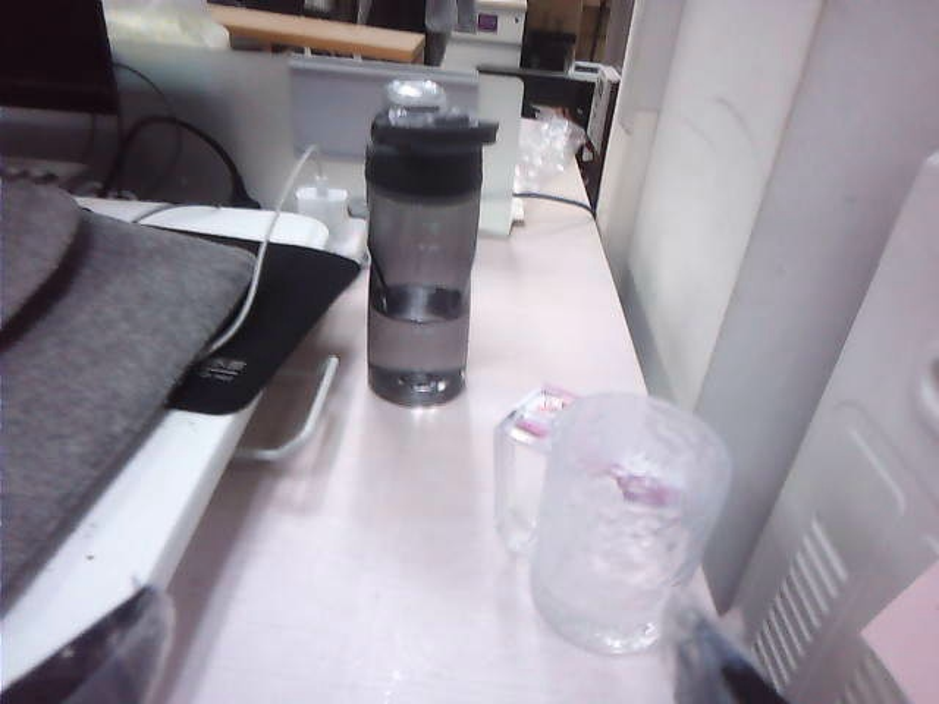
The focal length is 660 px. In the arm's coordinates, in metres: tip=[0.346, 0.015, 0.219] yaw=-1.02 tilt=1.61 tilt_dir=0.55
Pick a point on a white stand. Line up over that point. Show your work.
White stand: at (110, 550)
Going straight down, the gripper lands: below the picture
Gap right in the picture ≈ -0.140 m
Gap up in the picture ≈ 0.134 m
Picture right, in the arm's axes = (cos(yaw), sin(yaw)) = (cos(-1.02), sin(-1.02)) = (0.523, -0.852)
Picture up, in the arm's axes = (-sin(yaw), cos(yaw)) = (0.852, 0.523)
Move = gap right × picture right + gap up × picture up = -0.140 × (0.523, -0.852) + 0.134 × (0.852, 0.523) = (0.041, 0.189) m
Goal = tip + move = (0.346, 0.015) + (0.041, 0.189) = (0.387, 0.204) m
Distance to move = √(0.041² + 0.189²) = 0.193 m
Lined up to begin with (within 0.02 m)? 0.193 ≥ 0.02, so no
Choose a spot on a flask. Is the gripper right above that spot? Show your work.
Flask: at (421, 248)
Going straight down, the gripper lands: below the picture
Gap right in the picture ≈ -0.031 m
Gap up in the picture ≈ 0.326 m
Picture right, in the arm's axes = (cos(yaw), sin(yaw)) = (cos(-1.02), sin(-1.02)) = (0.523, -0.852)
Picture up, in the arm's axes = (-sin(yaw), cos(yaw)) = (0.852, 0.523)
Move = gap right × picture right + gap up × picture up = -0.031 × (0.523, -0.852) + 0.326 × (0.852, 0.523) = (0.262, 0.197) m
Goal = tip + move = (0.346, 0.015) + (0.262, 0.197) = (0.608, 0.212) m
Distance to move = √(0.262² + 0.197²) = 0.328 m
Lined up (within 0.02 m)? 0.328 ≥ 0.02, so no
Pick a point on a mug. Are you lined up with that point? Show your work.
Mug: at (624, 519)
Going straight down, the gripper lands: below the picture
Gap right in the picture ≈ 0.067 m
Gap up in the picture ≈ 0.149 m
Picture right, in the arm's axes = (cos(yaw), sin(yaw)) = (cos(-1.02), sin(-1.02)) = (0.523, -0.852)
Picture up, in the arm's axes = (-sin(yaw), cos(yaw)) = (0.852, 0.523)
Move = gap right × picture right + gap up × picture up = 0.067 × (0.523, -0.852) + 0.149 × (0.852, 0.523) = (0.162, 0.021) m
Goal = tip + move = (0.346, 0.015) + (0.162, 0.021) = (0.508, 0.036) m
Distance to move = √(0.162² + 0.021²) = 0.163 m
Lined up (within 0.02 m)? 0.163 ≥ 0.02, so no
